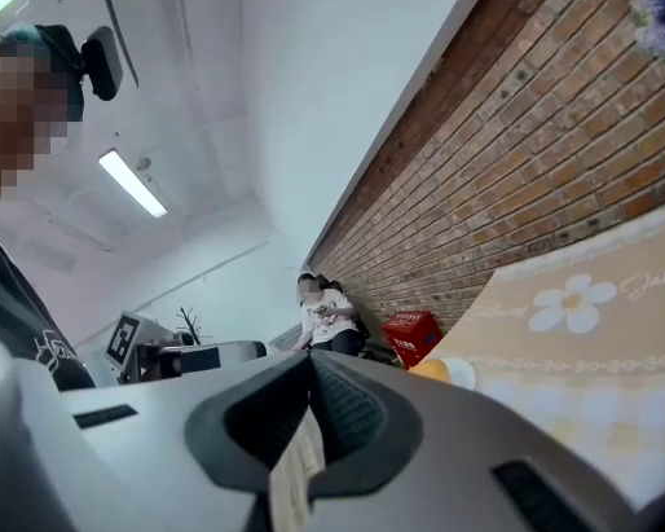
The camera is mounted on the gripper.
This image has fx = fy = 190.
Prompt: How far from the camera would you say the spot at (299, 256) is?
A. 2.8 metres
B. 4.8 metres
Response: A

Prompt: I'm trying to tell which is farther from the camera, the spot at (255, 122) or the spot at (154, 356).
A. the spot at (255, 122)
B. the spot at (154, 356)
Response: A

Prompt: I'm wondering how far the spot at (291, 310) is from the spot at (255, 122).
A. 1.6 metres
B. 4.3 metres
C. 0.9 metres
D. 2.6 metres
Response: D

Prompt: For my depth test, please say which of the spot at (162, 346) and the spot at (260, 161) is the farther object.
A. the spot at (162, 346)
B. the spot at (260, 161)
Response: B

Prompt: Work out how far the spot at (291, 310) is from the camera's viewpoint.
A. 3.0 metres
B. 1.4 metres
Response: A

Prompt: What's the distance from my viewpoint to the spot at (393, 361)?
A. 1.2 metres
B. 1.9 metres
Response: B

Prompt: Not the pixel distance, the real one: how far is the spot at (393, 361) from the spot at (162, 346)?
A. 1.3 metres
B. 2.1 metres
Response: B

